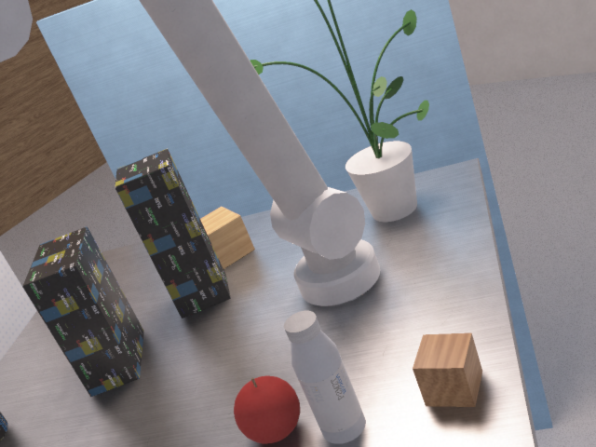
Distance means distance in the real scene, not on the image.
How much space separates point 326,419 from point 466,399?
12.8cm

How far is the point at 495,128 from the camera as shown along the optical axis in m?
3.19

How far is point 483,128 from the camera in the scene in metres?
3.23

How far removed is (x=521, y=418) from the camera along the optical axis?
2.056 feet

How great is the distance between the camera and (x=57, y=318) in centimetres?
82.9

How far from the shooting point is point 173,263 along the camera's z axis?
933mm

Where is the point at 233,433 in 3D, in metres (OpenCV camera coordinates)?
(-0.066, 0.213, 0.736)

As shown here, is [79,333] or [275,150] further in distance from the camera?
[79,333]

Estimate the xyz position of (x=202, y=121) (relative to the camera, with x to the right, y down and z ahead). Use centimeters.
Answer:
(-18.6, -19.8, 140.8)

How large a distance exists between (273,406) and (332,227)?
237 mm

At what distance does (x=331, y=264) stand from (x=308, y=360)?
24.6 centimetres

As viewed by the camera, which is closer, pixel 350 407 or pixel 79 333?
pixel 350 407

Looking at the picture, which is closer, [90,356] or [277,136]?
[277,136]

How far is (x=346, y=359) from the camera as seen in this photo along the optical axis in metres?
0.78

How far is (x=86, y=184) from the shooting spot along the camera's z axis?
448.8 cm

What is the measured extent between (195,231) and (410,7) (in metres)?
0.60

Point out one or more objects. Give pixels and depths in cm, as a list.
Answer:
- box (86, 311): 83.1 cm

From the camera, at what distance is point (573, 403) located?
67.81 inches
